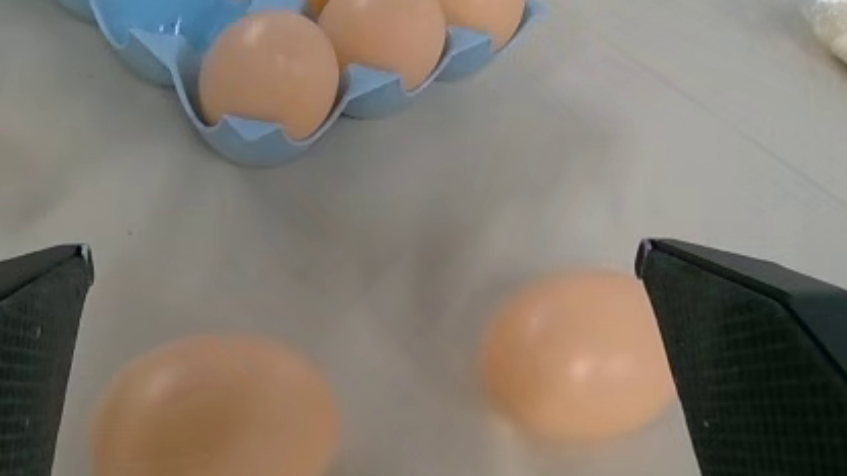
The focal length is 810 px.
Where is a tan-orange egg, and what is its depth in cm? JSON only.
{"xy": [215, 432], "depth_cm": 15.4}
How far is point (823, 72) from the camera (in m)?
0.355
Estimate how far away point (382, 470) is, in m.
0.177
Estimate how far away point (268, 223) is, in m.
0.240
